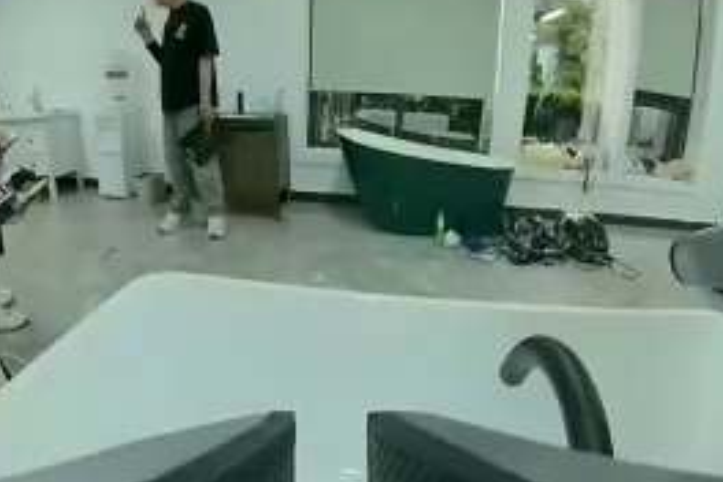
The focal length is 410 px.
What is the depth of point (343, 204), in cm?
333.8
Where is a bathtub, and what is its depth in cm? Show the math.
Position in the image: (406, 182)
Edges: (351, 176), (502, 206)
Size in the image = sqrt((502 - 351)^2 + (206 - 176)^2) = 154 px
Real size: about 102.3 cm
Depth = focal length * real size / size in the image = 410 * 102.3 / 154 = 272.4 cm
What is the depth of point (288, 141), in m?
3.26
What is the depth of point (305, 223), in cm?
287.9
